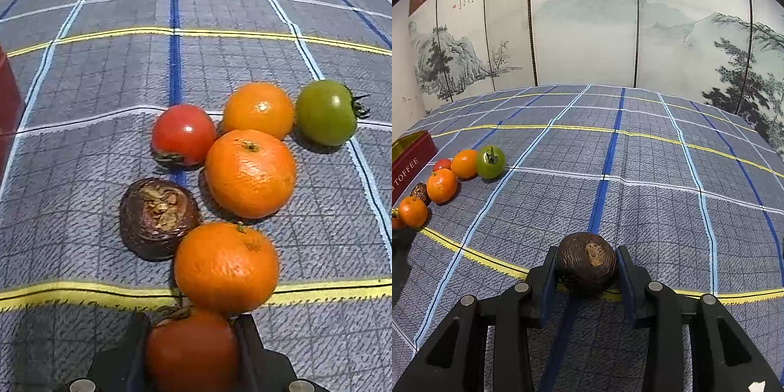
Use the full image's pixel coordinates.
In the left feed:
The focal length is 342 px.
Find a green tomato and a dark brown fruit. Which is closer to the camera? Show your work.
Green tomato: at (326, 112), depth ≈ 15.6 cm
Dark brown fruit: at (158, 218), depth ≈ 13.1 cm
Compare the depths: 13.1 < 15.6
Answer: dark brown fruit
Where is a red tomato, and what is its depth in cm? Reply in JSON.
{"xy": [192, 358], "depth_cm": 9.5}
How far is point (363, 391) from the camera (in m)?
0.114
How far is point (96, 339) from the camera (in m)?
0.119
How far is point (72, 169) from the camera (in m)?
0.168
